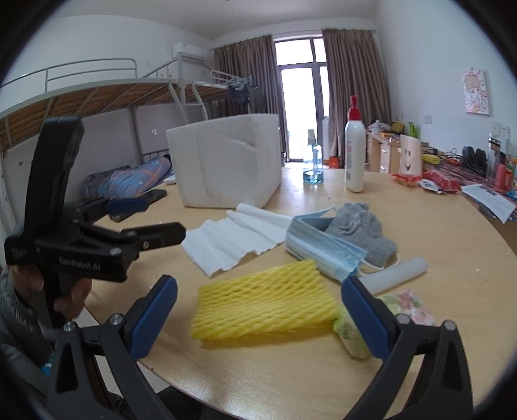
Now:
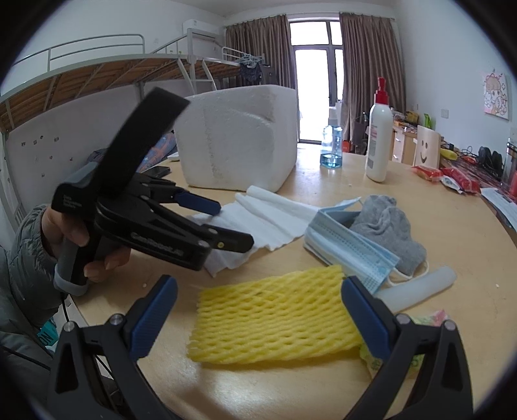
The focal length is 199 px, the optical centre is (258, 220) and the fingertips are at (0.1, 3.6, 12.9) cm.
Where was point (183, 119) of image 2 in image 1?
[178, 145]
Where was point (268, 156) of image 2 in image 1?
[253, 177]
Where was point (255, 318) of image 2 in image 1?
[243, 303]
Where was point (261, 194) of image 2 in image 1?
[249, 209]
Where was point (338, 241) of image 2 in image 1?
[311, 242]
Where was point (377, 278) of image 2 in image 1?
[347, 269]
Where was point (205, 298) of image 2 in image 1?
[204, 290]
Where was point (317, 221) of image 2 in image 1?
[293, 226]
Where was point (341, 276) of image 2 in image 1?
[312, 267]
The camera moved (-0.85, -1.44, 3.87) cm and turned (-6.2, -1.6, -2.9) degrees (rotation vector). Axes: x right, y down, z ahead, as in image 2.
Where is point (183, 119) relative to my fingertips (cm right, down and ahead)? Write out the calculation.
Match in image 1: (178, 145)
Lens distortion: too large to triangulate
Depth by eye ≈ 26.8 cm
Right of the camera ≈ -11.9 cm
Down from the camera ≈ -15.9 cm
Offset = (right, down, depth) − fingertips = (-11.9, -15.9, 26.8) − (0.1, 3.6, 12.9) = (-12.0, -19.5, 13.9) cm
Is that point where the fingertips would close? no
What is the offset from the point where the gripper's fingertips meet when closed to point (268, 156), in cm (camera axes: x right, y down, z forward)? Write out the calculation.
Match in image 1: (253, 177)
Lens distortion: small
With the camera's turn undone = (253, 177) rotated by (6.2, 1.6, 2.9) degrees = (261, 154)
Shift in x = 261 − 268 = -7 px, too small to triangulate
Depth by eye ≈ 26.1 cm
Right of the camera ≈ 1.3 cm
Down from the camera ≈ -8.7 cm
Offset = (right, down, depth) − fingertips = (1.3, -8.7, 26.1) − (0.1, 3.6, 12.9) = (1.2, -12.3, 13.2) cm
Is that point where the fingertips would close? no
